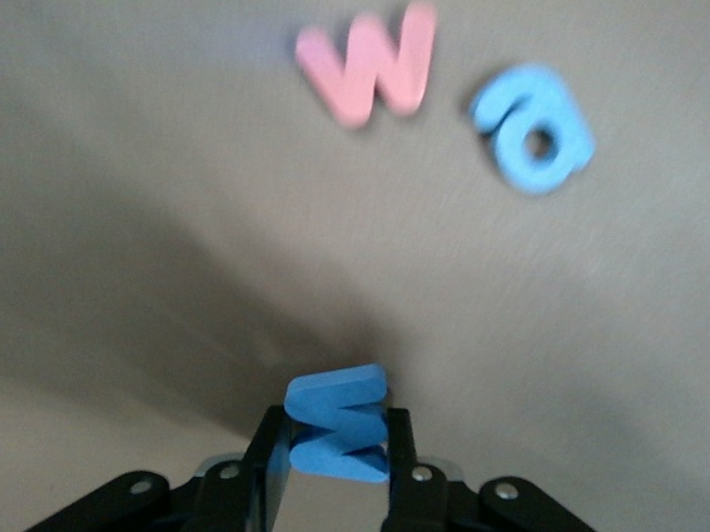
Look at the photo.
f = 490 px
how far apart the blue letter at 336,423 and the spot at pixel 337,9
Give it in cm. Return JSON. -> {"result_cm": 11.4}
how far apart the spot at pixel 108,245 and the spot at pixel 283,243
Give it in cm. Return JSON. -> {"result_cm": 5.0}
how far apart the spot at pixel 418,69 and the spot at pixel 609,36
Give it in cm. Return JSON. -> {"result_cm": 5.4}
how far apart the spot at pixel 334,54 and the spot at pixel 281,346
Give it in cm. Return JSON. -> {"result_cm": 8.6}
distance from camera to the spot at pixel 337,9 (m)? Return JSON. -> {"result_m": 0.124}
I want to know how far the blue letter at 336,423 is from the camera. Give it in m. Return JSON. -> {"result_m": 0.143}
